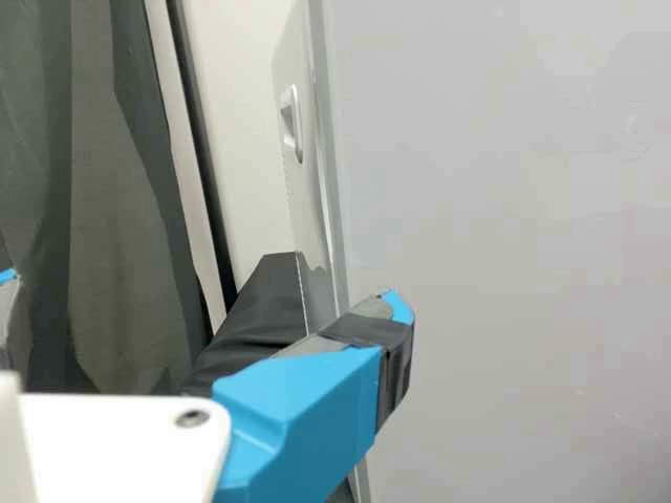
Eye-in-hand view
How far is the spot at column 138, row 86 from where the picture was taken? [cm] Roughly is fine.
103 cm.
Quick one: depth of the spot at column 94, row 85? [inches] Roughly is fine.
36 in.
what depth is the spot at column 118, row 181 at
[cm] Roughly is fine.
97 cm.
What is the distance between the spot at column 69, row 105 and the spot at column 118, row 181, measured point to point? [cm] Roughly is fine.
17 cm.
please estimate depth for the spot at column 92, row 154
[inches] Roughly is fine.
36 in.
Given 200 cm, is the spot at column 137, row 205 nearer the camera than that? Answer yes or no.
Yes.
